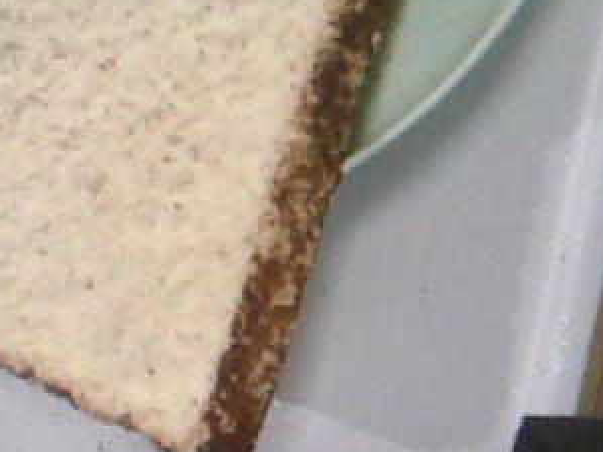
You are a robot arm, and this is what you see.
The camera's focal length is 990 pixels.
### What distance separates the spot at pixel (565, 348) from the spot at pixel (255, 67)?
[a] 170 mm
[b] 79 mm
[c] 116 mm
[b] 79 mm

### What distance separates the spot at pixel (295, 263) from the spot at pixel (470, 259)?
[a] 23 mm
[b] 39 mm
[b] 39 mm

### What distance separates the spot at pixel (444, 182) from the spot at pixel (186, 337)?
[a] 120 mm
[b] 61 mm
[b] 61 mm

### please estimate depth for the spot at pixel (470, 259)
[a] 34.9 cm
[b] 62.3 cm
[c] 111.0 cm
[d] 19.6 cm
[d] 19.6 cm

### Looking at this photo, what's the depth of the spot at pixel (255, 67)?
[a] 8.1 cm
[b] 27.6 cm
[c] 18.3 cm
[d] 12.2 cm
[c] 18.3 cm

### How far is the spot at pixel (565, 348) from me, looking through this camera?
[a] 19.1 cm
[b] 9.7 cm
[a] 19.1 cm

